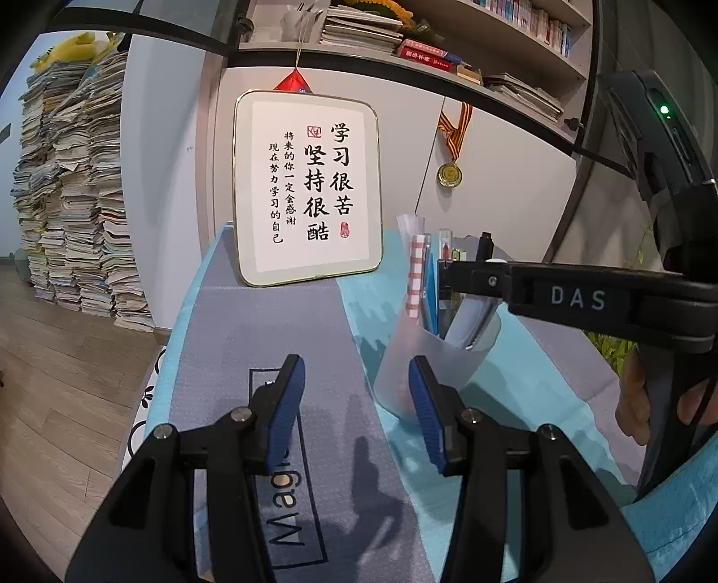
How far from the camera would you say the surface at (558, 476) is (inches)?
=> 1.6 in.
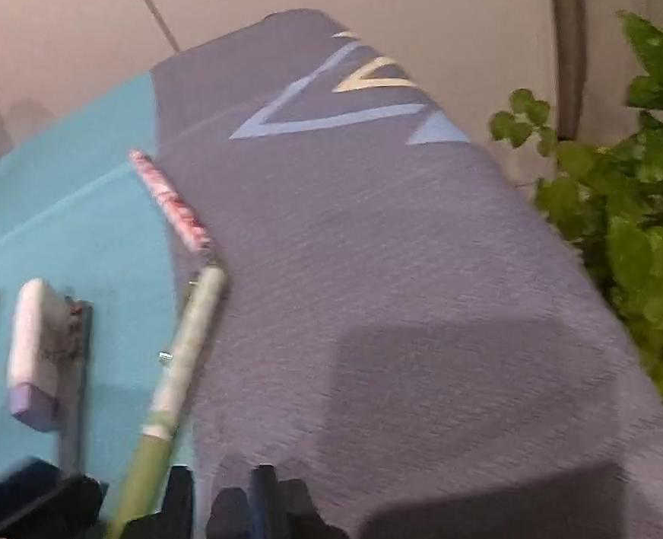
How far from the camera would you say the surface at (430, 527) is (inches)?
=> 4.4 in.
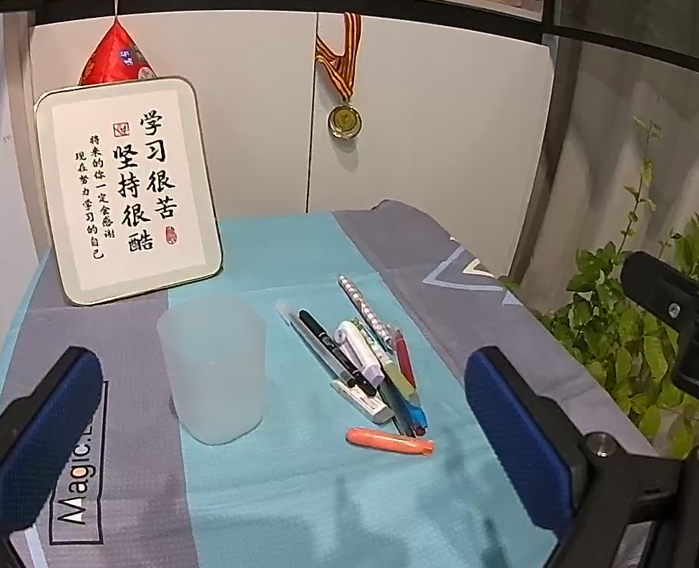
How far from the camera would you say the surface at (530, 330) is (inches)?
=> 19.0 in.
